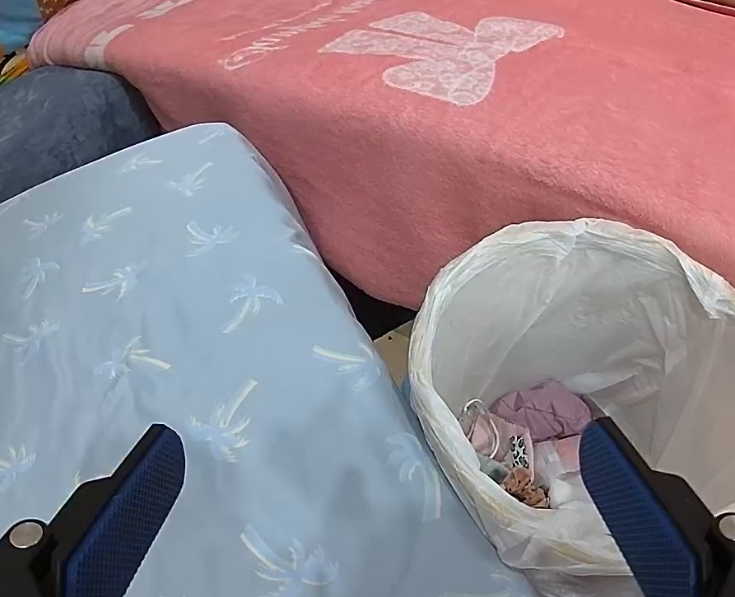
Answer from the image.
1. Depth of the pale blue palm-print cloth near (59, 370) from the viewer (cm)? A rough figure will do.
31 cm.
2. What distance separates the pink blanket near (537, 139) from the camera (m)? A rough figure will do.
0.39 m.
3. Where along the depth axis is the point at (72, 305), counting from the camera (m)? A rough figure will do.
0.35 m.
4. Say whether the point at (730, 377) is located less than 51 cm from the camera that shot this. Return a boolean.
True
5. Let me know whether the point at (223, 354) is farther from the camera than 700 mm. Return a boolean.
False
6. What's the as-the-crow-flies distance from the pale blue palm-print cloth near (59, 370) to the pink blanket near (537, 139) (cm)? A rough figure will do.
41 cm.
